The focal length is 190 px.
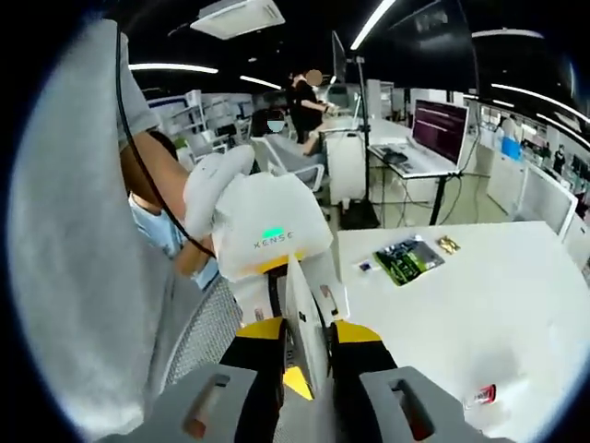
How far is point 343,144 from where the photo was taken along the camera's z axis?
5.229 feet

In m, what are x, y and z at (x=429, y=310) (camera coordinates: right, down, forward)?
(0.238, 0.155, 0.306)

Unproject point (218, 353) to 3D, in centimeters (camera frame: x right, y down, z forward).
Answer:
(-8.2, 11.3, 14.1)

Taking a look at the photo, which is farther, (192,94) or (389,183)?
(192,94)

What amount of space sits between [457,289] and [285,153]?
1.39 m

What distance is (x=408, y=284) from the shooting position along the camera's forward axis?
0.36 m

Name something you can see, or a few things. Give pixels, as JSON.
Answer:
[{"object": "white counter", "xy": [479, 314]}]

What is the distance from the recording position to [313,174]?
1.57 m

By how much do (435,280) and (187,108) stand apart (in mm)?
5648

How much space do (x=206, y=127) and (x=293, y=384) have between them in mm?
5350

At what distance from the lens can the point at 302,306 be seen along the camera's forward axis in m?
0.09

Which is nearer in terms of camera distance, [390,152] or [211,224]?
[211,224]

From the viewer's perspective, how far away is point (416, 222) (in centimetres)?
166.3

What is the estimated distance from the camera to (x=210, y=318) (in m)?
0.15

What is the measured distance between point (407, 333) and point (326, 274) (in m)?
0.26

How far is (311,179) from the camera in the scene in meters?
1.59

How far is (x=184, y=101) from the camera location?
351.2 centimetres

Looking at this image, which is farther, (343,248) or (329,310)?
(343,248)
